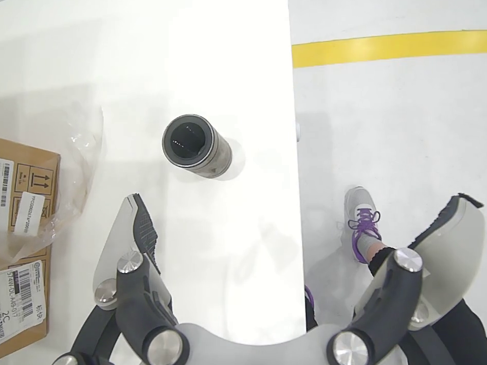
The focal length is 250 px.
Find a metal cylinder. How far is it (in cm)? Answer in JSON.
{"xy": [193, 145], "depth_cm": 25.3}
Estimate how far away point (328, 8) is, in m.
1.02
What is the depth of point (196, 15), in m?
0.35
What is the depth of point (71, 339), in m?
0.28
